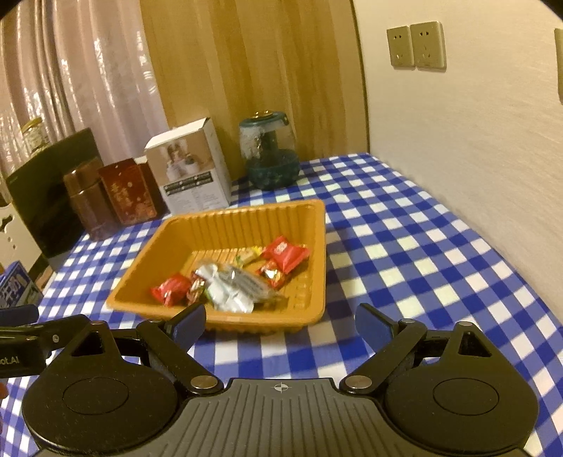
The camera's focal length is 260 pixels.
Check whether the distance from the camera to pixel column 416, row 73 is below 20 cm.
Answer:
No.
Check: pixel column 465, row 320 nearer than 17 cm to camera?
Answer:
No.
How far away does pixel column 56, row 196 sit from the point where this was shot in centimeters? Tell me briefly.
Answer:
The camera sees pixel column 56, row 196 at a depth of 63.0 cm.
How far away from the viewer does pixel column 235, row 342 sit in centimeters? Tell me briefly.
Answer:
Measured from the camera, pixel column 235, row 342 is 28.7 cm away.
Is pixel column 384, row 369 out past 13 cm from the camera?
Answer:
No.
